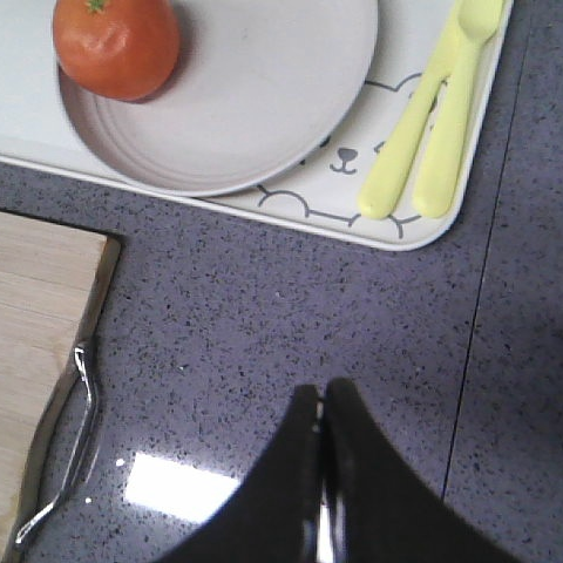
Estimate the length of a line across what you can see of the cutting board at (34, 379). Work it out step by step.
Actual span ≈ 16.8 cm
Opposite edges: (34, 219), (34, 514)
Span in the image = 514 - 219 = 295 px
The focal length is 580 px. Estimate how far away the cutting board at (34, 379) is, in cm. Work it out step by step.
Depth = focal length · actual span / span in the image = 580 · 16.8 / 295 = 33.0 cm
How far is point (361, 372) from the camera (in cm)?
31.5
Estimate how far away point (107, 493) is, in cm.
32.3
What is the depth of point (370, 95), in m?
0.348
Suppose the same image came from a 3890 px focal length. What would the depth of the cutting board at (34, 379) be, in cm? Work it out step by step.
Depth = focal length · actual span / span in the image = 3890 · 16.8 / 295 = 221.5 cm
